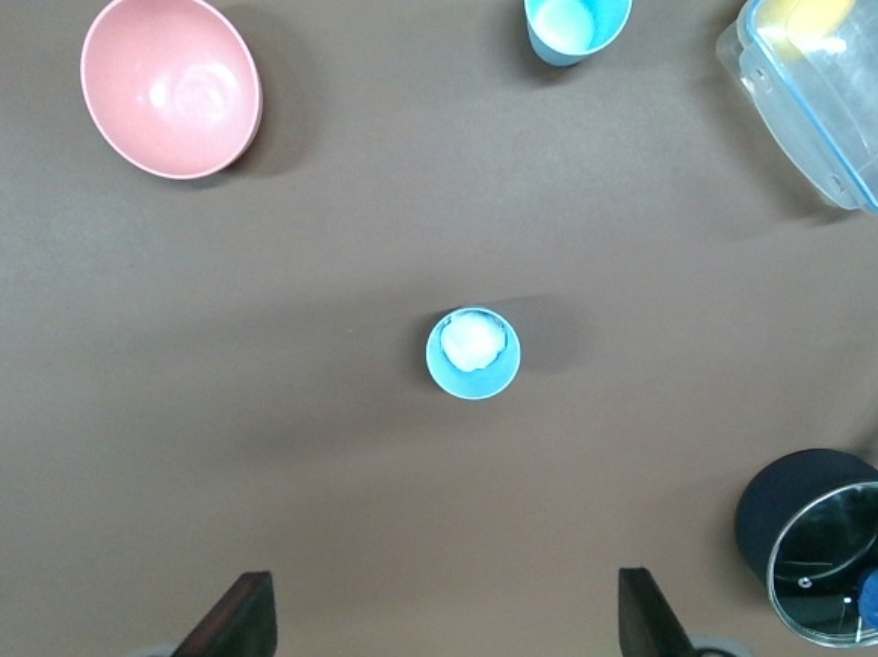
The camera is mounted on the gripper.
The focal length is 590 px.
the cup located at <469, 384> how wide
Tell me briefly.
Close to 86 millimetres.
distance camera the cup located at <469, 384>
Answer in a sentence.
I'd estimate 540 millimetres.
